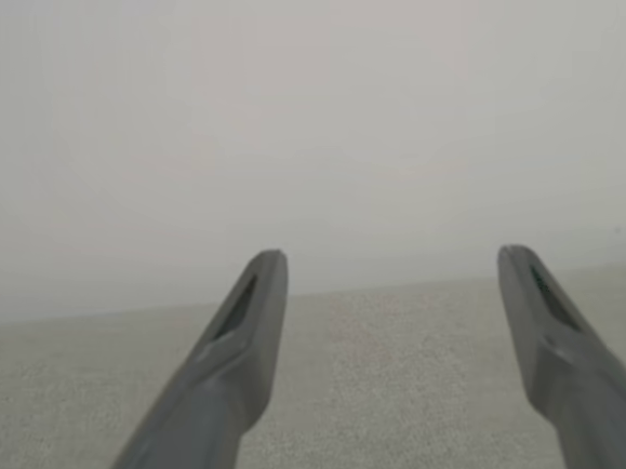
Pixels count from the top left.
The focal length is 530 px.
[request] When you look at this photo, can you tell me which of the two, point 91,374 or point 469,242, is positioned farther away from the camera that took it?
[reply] point 469,242
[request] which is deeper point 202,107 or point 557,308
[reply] point 202,107
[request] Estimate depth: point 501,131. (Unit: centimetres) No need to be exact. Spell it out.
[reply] fifty-five centimetres
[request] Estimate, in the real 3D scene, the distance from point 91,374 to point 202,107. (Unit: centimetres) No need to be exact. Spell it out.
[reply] twenty-four centimetres
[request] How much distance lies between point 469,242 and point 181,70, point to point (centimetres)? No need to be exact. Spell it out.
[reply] thirty-six centimetres
